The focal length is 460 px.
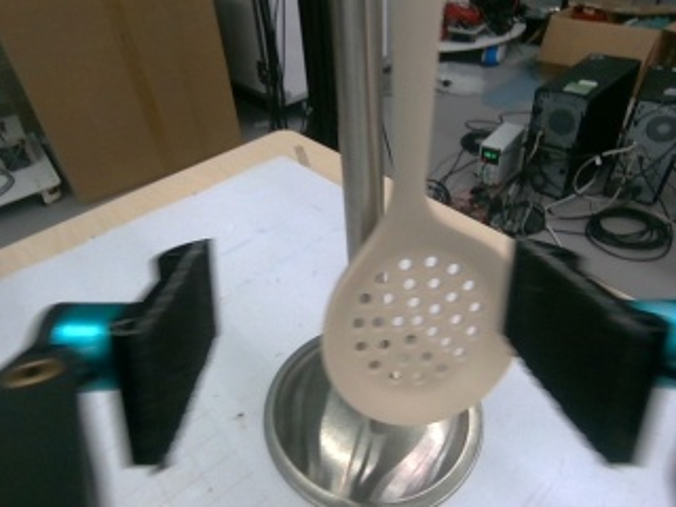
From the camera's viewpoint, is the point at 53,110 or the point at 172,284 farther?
the point at 53,110

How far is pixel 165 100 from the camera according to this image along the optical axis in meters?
1.758

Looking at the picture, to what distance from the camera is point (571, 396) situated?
0.081 m

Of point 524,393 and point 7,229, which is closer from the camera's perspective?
point 524,393

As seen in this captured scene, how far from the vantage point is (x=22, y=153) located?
1.870 metres

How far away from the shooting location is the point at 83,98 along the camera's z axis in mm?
1593

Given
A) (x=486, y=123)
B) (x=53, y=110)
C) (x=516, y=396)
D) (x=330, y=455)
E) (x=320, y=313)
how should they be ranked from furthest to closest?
(x=486, y=123) → (x=53, y=110) → (x=320, y=313) → (x=516, y=396) → (x=330, y=455)

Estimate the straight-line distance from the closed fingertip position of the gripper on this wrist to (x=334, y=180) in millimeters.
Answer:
459

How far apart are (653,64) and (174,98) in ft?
6.675

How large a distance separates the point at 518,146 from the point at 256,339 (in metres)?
1.502

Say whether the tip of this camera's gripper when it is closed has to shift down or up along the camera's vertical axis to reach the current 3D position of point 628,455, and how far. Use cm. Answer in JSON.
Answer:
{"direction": "down", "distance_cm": 2.4}

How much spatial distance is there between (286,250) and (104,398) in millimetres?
208

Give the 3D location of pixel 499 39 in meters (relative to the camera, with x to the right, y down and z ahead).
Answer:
(0.894, -1.194, 2.594)

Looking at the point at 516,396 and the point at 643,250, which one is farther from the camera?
the point at 643,250

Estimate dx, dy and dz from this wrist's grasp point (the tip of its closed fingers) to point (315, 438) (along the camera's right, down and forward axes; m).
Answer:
(-0.017, 0.114, 0.186)

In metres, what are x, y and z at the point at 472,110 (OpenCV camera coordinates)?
(0.635, -0.680, 2.221)

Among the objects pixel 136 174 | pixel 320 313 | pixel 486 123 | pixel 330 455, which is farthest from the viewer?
pixel 486 123

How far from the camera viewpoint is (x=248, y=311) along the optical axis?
39.8 cm

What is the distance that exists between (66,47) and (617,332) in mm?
1851

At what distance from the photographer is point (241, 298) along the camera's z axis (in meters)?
0.411

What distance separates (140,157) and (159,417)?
1952 millimetres

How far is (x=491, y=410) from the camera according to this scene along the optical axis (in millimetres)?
313

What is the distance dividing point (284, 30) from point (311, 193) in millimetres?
1454

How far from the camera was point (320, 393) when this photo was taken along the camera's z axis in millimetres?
324

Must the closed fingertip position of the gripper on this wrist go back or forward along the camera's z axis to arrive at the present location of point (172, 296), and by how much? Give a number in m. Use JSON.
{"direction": "back", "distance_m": 0.034}

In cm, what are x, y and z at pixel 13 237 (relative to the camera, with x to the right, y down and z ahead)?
(-118.5, -5.8, 160.3)

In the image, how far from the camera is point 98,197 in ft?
5.913
